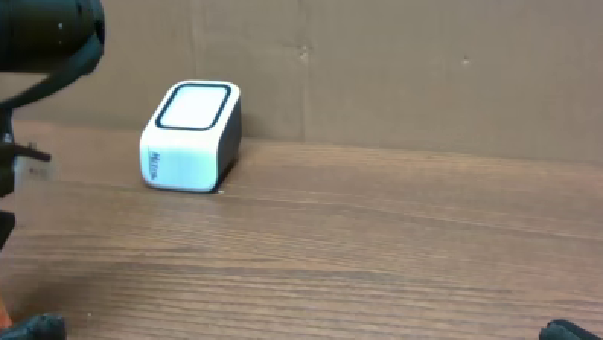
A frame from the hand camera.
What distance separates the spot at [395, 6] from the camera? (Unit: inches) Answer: Approx. 22.0 in
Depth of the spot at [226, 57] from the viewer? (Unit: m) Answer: Approx. 0.639 m
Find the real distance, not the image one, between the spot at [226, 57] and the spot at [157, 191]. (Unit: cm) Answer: Approx. 20.5 cm
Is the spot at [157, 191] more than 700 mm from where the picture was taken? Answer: No
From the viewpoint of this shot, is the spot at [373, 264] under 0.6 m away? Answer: Yes
